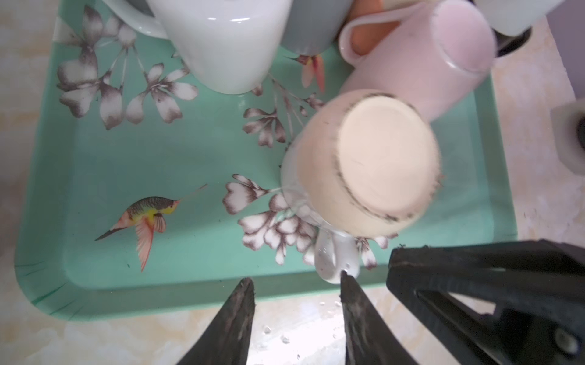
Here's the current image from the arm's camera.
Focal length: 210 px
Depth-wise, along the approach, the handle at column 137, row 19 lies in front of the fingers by 15 cm.
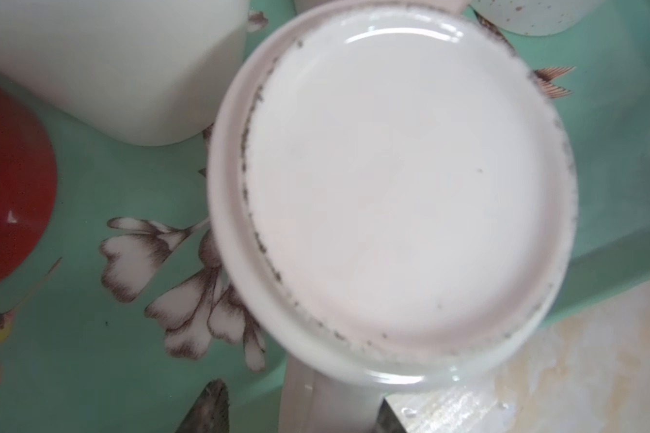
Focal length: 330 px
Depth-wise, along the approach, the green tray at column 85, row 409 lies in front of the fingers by 2 cm.
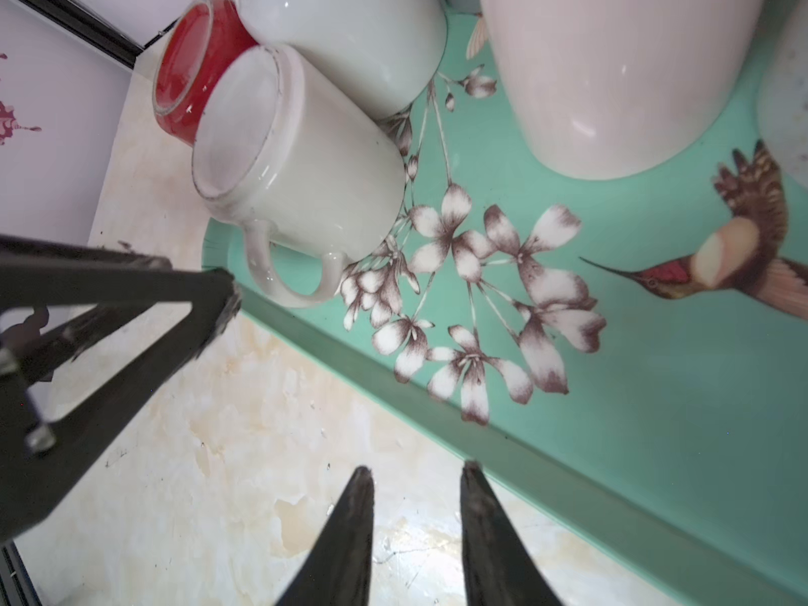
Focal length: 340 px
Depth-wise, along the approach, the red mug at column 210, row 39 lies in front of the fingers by 15 cm.
